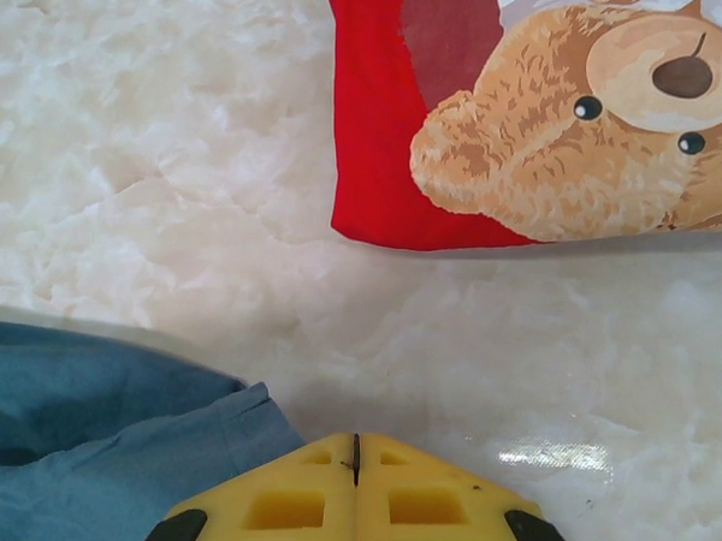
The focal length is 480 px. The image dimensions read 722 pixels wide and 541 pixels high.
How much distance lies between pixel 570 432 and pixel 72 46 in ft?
1.280

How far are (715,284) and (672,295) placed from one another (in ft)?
0.067

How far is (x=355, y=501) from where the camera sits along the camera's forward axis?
0.065 metres

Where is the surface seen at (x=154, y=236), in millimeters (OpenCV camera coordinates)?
(-121, -20, 276)

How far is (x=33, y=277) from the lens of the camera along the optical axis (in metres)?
0.281

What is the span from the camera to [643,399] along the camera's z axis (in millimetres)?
216

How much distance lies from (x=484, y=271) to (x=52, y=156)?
279mm

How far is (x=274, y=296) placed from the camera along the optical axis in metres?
0.255

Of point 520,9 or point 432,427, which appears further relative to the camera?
point 432,427

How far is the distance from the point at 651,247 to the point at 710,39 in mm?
97

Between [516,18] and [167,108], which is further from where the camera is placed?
[167,108]

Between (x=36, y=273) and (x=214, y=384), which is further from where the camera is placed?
(x=36, y=273)

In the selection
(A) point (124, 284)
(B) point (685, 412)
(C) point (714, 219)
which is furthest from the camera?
(A) point (124, 284)

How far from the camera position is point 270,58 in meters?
0.297

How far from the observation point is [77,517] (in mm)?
196

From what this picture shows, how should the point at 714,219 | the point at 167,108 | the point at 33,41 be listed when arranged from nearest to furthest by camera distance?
the point at 714,219, the point at 167,108, the point at 33,41

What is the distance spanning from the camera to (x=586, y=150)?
0.597 ft

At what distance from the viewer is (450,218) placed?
0.205 m

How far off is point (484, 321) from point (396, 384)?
0.054m

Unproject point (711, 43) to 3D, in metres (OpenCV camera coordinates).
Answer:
(0.125, -0.081, 0.170)

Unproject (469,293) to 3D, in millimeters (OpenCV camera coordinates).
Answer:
(55, 12, 241)

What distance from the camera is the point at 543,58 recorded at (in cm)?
18.4

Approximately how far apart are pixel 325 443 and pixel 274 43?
0.280m
